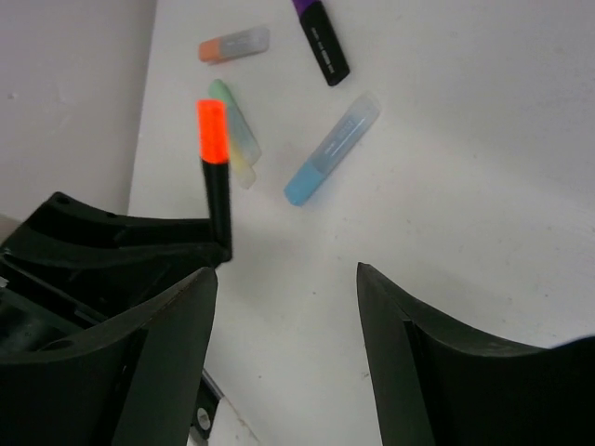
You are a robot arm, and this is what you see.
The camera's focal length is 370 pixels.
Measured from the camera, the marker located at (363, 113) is 30 centimetres away.
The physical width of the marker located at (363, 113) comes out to 2 centimetres.
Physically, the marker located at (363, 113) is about 12 centimetres in length.
